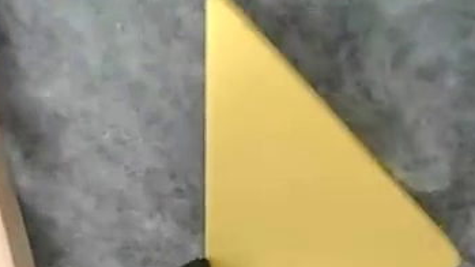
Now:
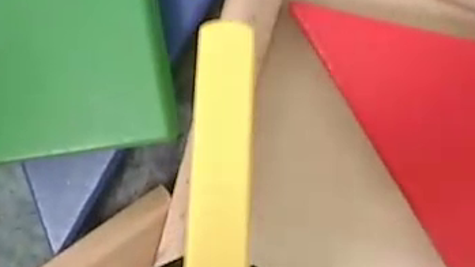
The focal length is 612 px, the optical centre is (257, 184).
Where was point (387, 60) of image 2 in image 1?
out of view
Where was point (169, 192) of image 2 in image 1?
out of view
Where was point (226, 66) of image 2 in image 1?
out of view
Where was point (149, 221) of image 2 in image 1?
out of view
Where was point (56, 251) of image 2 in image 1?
out of view
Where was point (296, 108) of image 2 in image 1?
out of view
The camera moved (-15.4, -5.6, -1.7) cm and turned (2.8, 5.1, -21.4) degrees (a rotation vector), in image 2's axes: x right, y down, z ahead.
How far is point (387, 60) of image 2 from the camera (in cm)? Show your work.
Match in image 1: out of view, so can't triangulate
Depth by eye ≈ 11.2 cm
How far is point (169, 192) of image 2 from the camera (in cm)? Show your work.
Match in image 1: out of view, so can't triangulate
Depth by eye ≈ 13.0 cm
